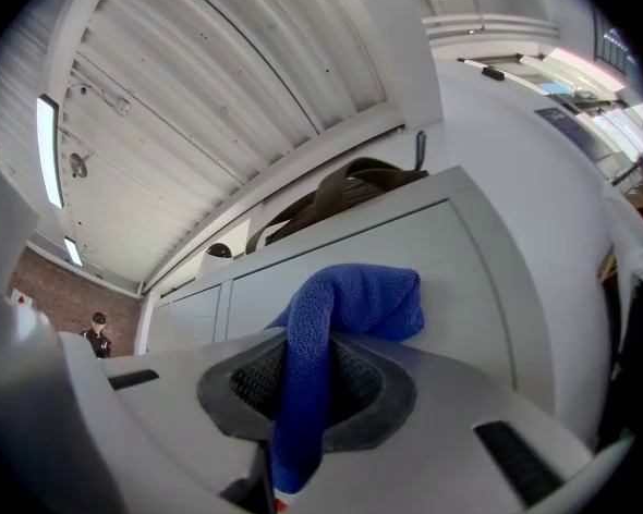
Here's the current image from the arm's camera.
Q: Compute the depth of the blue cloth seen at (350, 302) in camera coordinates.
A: Approx. 100 mm.
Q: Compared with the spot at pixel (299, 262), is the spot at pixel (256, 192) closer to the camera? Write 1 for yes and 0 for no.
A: 0
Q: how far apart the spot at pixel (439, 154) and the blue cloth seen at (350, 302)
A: Approx. 880 mm.
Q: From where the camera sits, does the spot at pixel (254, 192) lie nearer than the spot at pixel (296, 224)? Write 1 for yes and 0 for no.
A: 0
